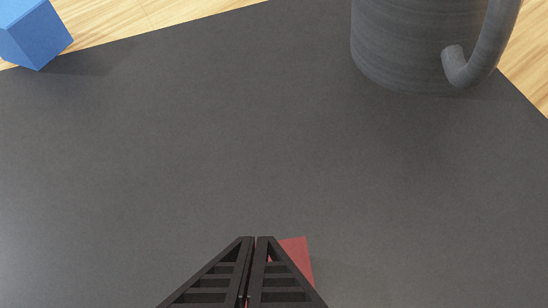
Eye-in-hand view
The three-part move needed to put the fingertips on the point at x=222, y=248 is 2 cm left, 2 cm down and 5 cm forward.
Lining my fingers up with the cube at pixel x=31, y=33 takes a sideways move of 14 cm left.
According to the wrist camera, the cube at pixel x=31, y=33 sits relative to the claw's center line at 7 cm up.
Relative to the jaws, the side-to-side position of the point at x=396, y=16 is 6 cm right.
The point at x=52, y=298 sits 10 cm from the gripper's fingertips.
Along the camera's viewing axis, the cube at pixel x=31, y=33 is 24 cm out.
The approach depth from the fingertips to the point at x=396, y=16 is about 8 cm.
